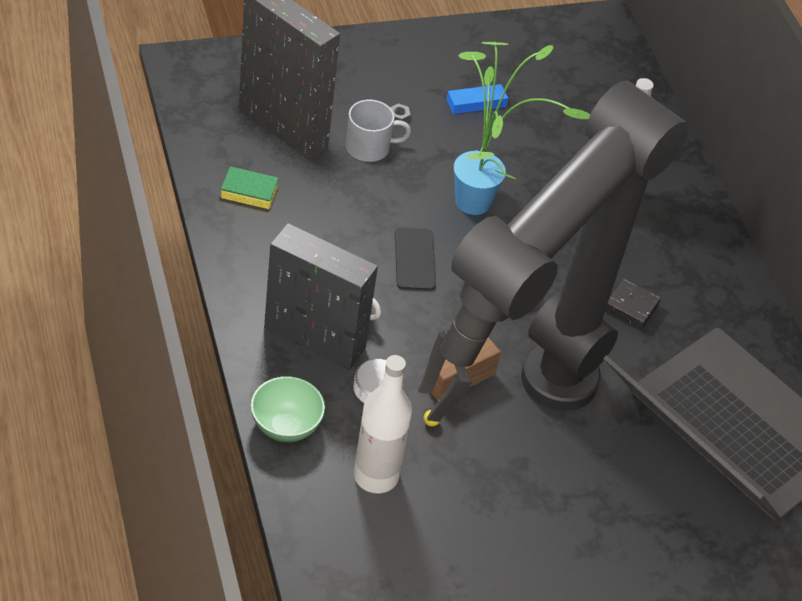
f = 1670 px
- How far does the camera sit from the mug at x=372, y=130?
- 319 cm
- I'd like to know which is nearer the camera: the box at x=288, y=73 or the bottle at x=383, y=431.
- The bottle
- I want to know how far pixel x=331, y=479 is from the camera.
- 276 cm
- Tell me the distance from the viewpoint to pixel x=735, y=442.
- 289 cm
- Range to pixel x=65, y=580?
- 358 cm
